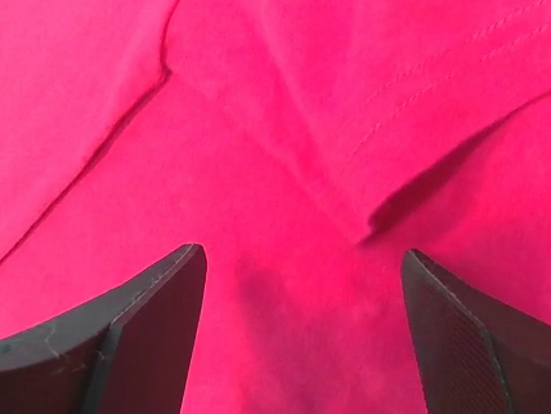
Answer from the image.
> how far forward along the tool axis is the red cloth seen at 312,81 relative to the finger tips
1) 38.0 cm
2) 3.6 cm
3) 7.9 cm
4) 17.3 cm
2
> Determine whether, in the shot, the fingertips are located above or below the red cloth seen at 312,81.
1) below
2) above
1
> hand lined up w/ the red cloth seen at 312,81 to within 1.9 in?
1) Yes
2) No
1
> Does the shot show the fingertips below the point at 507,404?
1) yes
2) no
2
